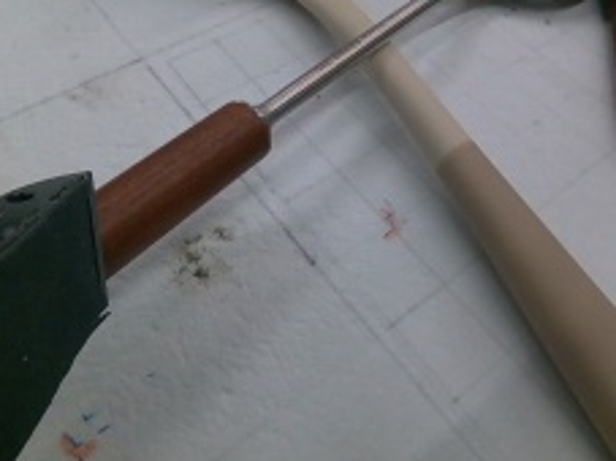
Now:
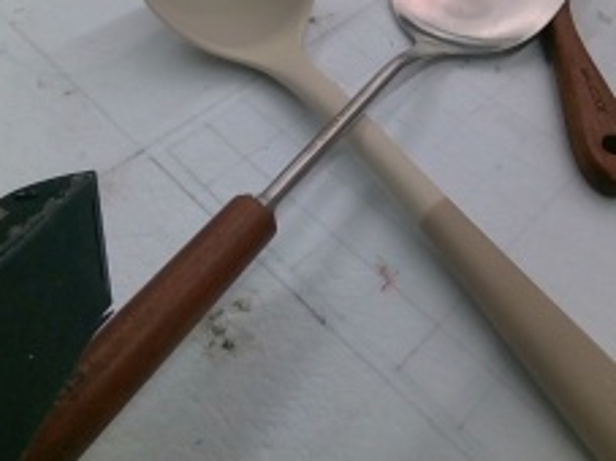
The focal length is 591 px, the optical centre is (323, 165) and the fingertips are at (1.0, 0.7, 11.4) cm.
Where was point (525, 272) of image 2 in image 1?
[554, 233]
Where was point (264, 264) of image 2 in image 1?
[255, 192]
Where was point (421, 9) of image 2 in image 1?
out of view
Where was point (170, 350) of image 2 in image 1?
[126, 259]
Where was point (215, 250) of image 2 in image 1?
[195, 156]
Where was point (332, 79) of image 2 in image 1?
[360, 9]
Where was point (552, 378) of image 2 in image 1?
[573, 357]
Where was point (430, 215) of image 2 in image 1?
[450, 158]
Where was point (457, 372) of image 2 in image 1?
[460, 339]
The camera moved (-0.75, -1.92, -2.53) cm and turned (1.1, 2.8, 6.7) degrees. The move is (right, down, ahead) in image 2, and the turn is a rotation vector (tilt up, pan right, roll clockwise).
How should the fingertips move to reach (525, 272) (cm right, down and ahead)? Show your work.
In image 1: (554, 233)
Lens distortion: small
With the camera's turn undone = (554, 233) rotated by (-1.1, -2.8, -6.7) degrees = (529, 218)
Parallax in y = 218 − 272 = -54 px
Pixels from centre = 218 − 165 = 53 px
Depth = (focal length × move down − pixels from centre × move ahead) / parallax = (591 × (-1.92) − 53 × (-2.53)) / (-54) = (-1134.72 − (-134.09)) / (-54) = -1000.63 / (-54) = 18.5 cm
Right of the camera = (x − centre x) × depth / focal length = (525 − 323) × 18.5 / 591 = 6.3 cm
Down from the camera = (y − centre y) × depth / focal length = (272 − 165) × 18.5 / 591 = 3.3 cm
Offset = (right, down, depth) − fingertips = (6.3, 3.3, 18.5) − (1.0, 0.7, 11.4) = (5.3, 2.6, 7.1) cm
Between the fingers? no
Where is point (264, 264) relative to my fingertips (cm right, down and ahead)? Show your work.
In image 1: (255, 192)
Lens distortion: small
With the camera's turn undone = (255, 192) rotated by (-1.1, -2.8, -6.7) degrees = (230, 213)
Parallax in y = 213 − 264 = -51 px
Pixels from centre = 213 − 165 = 48 px
Depth = (focal length × move down − pixels from centre × move ahead) / parallax = (591 × (-1.92) − 48 × (-2.53)) / (-51) = (-1134.72 − (-121.44)) / (-51) = -1013.28 / (-51) = 19.9 cm
Right of the camera = (x − centre x) × depth / focal length = (264 − 323) × 19.9 / 591 = -2.0 cm
Down from the camera = (y − centre y) × depth / focal length = (264 − 165) × 19.9 / 591 = 3.3 cm
Offset = (right, down, depth) − fingertips = (-2.0, 3.3, 19.9) − (1.0, 0.7, 11.4) = (-3.0, 2.6, 8.5) cm
Between the fingers? no
